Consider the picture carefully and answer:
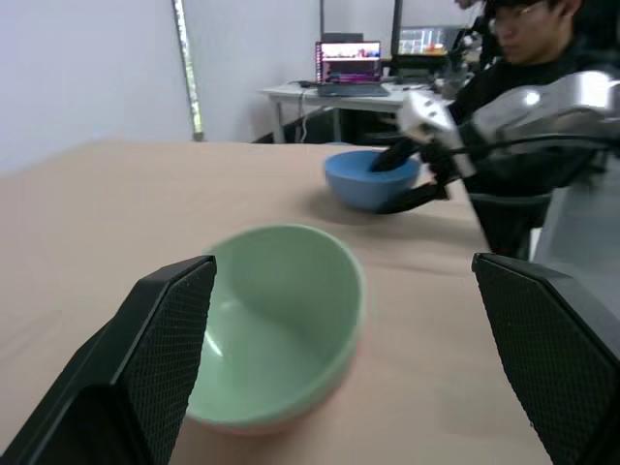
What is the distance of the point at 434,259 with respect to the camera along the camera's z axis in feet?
1.244

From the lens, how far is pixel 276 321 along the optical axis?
0.912 feet

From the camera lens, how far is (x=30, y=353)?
28.9cm

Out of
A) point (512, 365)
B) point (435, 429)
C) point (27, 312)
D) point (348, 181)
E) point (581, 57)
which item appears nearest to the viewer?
point (512, 365)

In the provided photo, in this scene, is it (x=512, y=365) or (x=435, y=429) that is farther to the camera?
(x=435, y=429)

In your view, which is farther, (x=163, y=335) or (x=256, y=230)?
(x=256, y=230)

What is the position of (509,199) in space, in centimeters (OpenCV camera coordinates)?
(46.6, -8.2, 88.9)

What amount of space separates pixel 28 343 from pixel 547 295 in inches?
14.14

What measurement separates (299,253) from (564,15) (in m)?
0.924

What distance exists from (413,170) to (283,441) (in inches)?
14.25

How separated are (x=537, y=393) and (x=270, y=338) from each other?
21.6cm

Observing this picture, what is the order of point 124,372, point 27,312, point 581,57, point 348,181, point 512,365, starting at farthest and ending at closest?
point 581,57
point 348,181
point 27,312
point 512,365
point 124,372

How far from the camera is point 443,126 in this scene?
0.401 metres

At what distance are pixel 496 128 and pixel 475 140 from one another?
23 millimetres

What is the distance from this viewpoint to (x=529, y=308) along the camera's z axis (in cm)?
7.7

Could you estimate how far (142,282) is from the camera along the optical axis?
7.6 cm

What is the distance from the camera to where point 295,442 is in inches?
8.54

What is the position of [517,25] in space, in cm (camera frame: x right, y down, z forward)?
(45.9, -46.2, 83.4)

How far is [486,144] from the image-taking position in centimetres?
39.4

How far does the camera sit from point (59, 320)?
1.050 ft

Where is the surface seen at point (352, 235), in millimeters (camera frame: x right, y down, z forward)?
(47, 2, 425)

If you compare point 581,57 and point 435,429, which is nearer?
point 435,429

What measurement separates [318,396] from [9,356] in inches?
9.96
